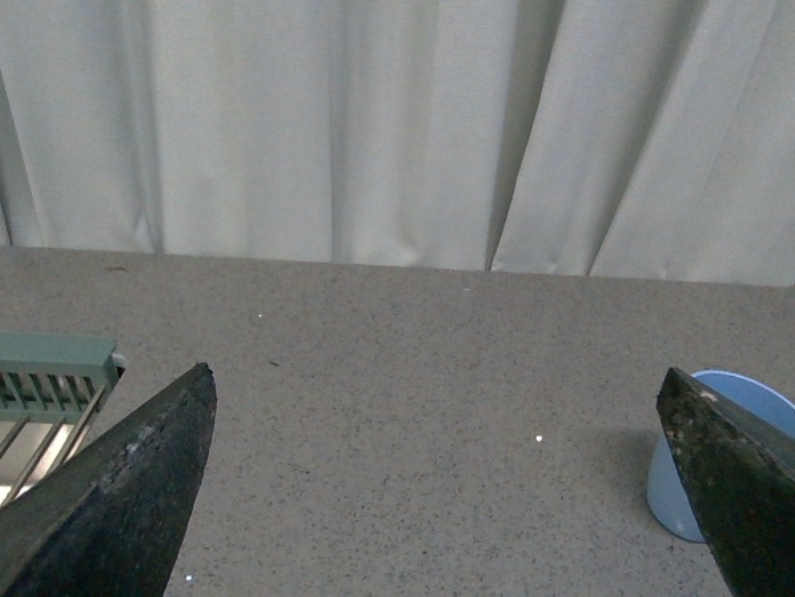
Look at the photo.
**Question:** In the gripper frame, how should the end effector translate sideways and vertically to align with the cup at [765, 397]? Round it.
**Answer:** Go 25 cm to the right and 18 cm down.

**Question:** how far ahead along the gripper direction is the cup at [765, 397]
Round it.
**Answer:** 19 cm forward.

